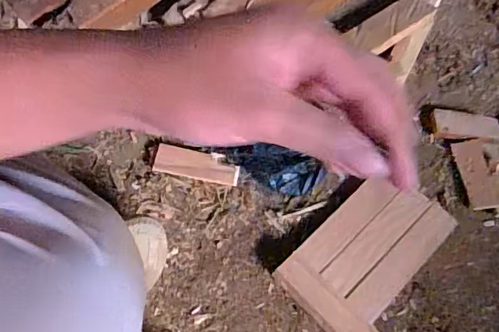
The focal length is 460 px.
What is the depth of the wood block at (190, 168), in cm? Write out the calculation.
Opposite edges: (153, 156), (239, 174)
True size ≈ 11.5 cm
Apparent size = √((239 - 153)² + (174 - 156)²) = 88 px
Distance = focal length × true size / apparent size = 460 × 11.5 / 88 = 60.1 cm
